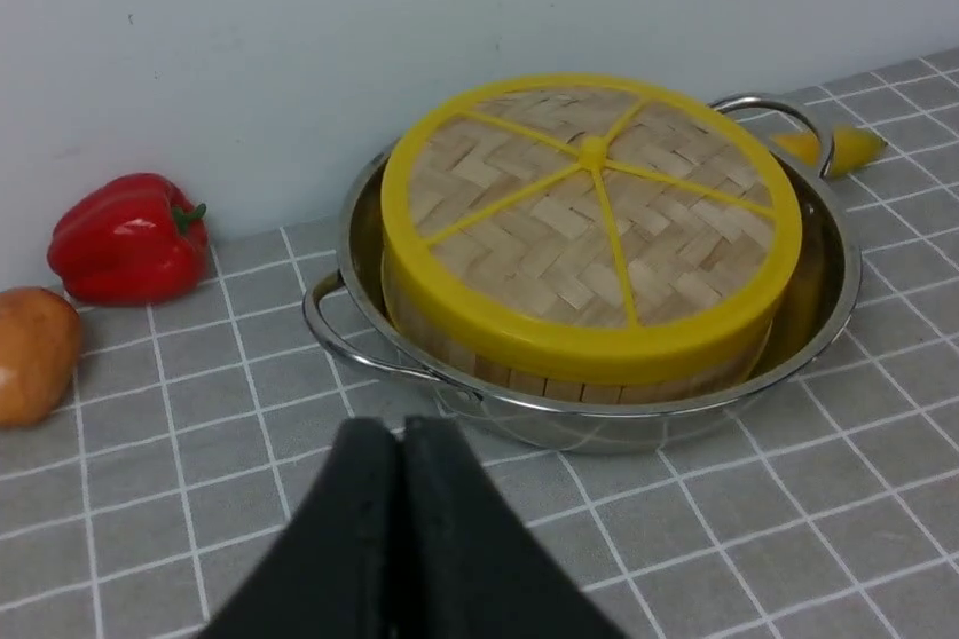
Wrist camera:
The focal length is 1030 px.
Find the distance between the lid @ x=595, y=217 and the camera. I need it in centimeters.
From the lens, the lid @ x=595, y=217 is about 48.8 centimeters away.

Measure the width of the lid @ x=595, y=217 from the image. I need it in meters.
The lid @ x=595, y=217 measures 0.198 meters across.

